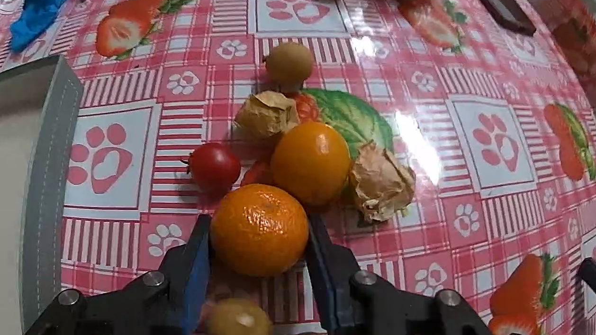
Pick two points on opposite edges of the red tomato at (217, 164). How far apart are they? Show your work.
Physical size ≈ 2.2 cm
Opposite edges: (195, 184), (232, 152)
Size in pixels = √((232 − 195)² + (184 − 152)²) = 49 px
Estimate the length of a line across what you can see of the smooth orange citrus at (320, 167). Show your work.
Physical size ≈ 3.4 cm
Opposite edges: (279, 139), (346, 185)
Size in pixels = √((346 − 279)² + (185 − 139)²) = 81 px
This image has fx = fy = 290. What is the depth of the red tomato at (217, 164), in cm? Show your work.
Depth = focal length × physical size / size in pixels = 290 × 2.2 / 49 = 13.0 cm
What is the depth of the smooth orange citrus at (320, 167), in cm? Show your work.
Depth = focal length × physical size / size in pixels = 290 × 3.4 / 81 = 12.2 cm
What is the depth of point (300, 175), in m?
0.12
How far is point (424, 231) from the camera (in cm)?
12.6
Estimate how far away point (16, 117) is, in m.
0.16
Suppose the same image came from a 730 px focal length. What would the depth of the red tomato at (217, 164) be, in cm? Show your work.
Depth = focal length × physical size / size in pixels = 730 × 2.2 / 49 = 32.8 cm
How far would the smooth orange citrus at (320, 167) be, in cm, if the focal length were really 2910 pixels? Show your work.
Depth = focal length × physical size / size in pixels = 2910 × 3.4 / 81 = 122.1 cm
